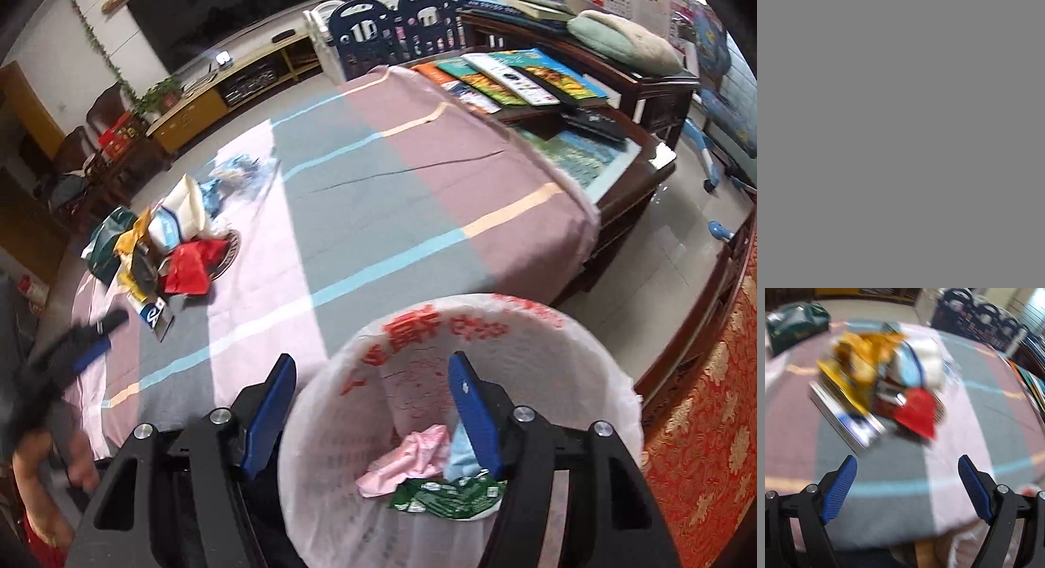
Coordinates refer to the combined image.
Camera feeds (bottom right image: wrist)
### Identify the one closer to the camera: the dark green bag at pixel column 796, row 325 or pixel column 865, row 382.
pixel column 865, row 382

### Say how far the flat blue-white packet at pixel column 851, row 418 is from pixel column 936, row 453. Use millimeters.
135 millimeters

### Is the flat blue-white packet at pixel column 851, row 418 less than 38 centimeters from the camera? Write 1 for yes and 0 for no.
1

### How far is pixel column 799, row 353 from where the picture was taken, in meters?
0.254 meters

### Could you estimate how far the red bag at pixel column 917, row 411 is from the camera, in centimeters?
22.5 centimeters

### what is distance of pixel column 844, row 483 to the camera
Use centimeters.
9.1 centimeters

